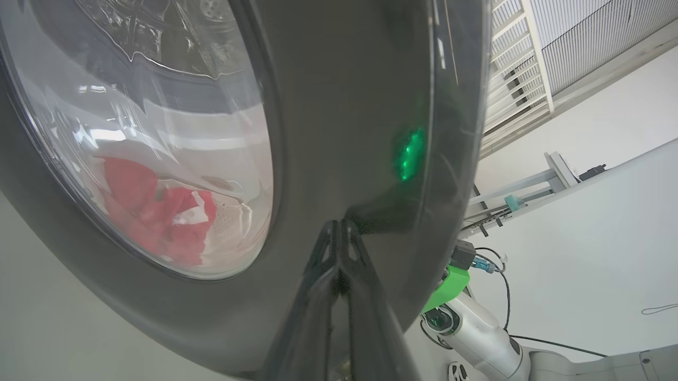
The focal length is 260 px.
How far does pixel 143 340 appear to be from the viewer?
507mm
